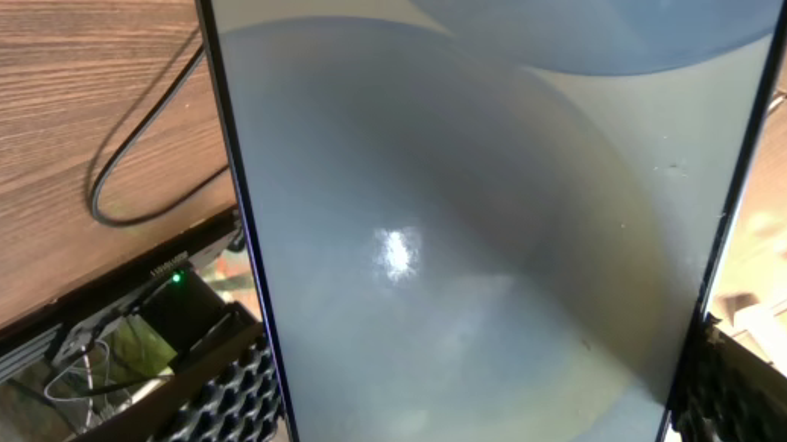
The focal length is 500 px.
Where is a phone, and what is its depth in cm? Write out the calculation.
Location: (503, 205)
Edge pixels: (234, 173), (746, 173)
Size in the image = 746 - 234 = 512 px
Actual size ≈ 7.7 cm
Distance = focal length · actual size / size in the image = 500 · 7.7 / 512 = 7.5 cm
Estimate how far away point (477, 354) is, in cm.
9.1
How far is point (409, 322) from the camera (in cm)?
8.8
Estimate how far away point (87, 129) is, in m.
0.267
